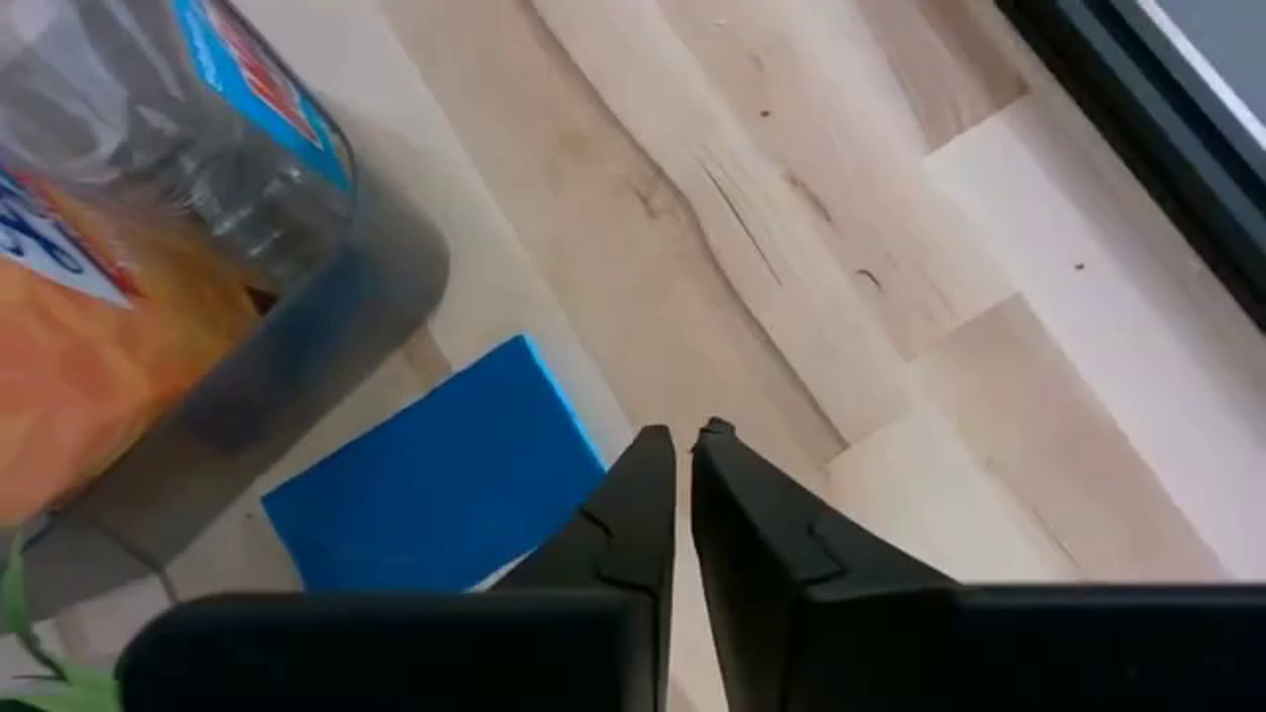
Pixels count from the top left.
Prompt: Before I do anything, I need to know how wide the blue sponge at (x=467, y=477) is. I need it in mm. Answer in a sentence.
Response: My estimate is 63 millimeters.

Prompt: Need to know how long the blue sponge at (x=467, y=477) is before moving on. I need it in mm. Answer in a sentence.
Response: I'd guess 109 millimeters.

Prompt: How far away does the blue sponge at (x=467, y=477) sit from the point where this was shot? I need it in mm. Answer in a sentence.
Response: Its depth is about 217 millimeters.

